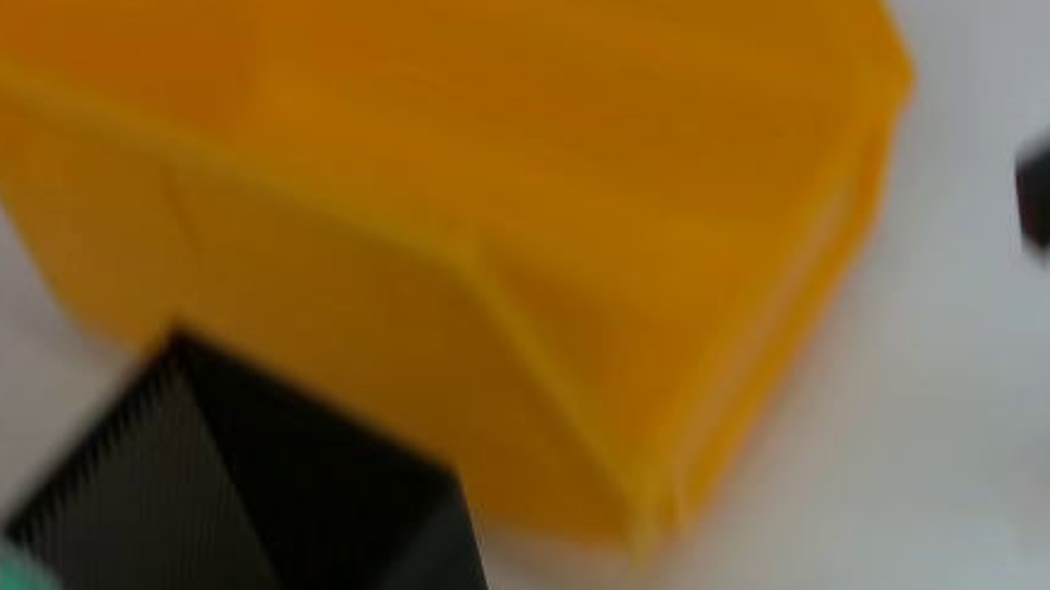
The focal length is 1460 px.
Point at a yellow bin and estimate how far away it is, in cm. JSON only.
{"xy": [504, 150], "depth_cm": 45.2}
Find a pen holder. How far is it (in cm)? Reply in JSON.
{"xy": [263, 547], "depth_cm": 34.9}
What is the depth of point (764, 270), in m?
0.334
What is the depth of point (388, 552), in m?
0.304
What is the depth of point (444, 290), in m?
0.292
